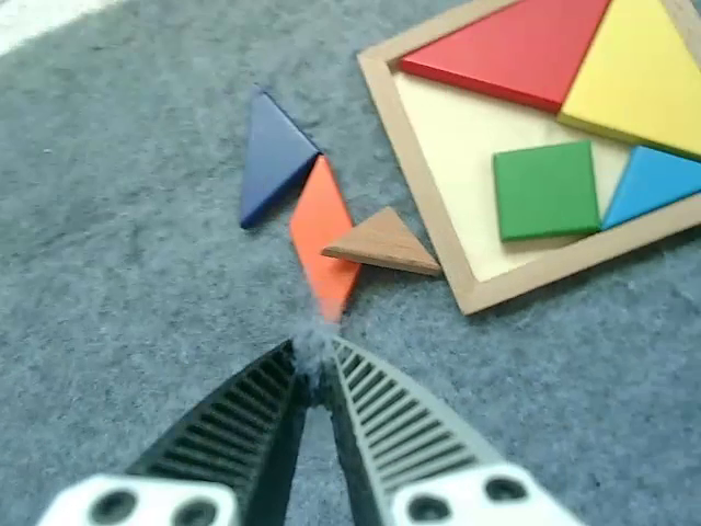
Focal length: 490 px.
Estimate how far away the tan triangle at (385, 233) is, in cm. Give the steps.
Real size ≈ 2.4 cm
Edges: (380, 267), (390, 208)
Apparent size = √((390 − 380)² + (267 − 208)²) = 60 px
Distance = focal length × real size ÷ apparent size = 490 × 2.4 ÷ 60 = 19.6 cm
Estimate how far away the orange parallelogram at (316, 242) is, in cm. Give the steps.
Real size ≈ 2.3 cm
Edges: (297, 250), (349, 230)
Apparent size = √((349 − 297)² + (250 − 230)²) = 56 px
Distance = focal length × real size ÷ apparent size = 490 × 2.3 ÷ 56 = 20.1 cm
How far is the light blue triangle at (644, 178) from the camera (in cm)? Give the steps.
Real size ≈ 2.2 cm
Edges: (633, 150), (656, 208)
Apparent size = √((656 − 633)² + (208 − 150)²) = 62 px
Distance = focal length × real size ÷ apparent size = 490 × 2.2 ÷ 62 = 17.4 cm
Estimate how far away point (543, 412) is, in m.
0.182
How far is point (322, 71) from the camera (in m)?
0.219
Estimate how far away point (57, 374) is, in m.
0.230
